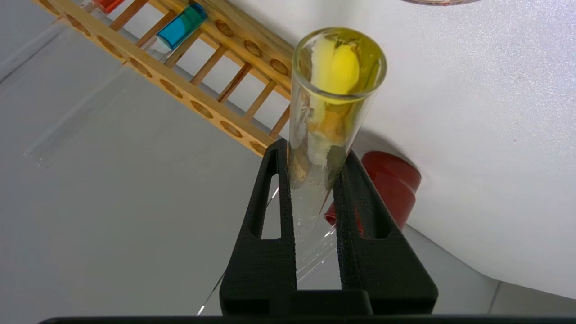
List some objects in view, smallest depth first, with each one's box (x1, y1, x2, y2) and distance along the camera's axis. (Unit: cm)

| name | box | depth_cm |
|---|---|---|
| wooden test tube rack | [33, 0, 293, 156] | 25.5 |
| red plastic cup | [324, 151, 421, 230] | 29.9 |

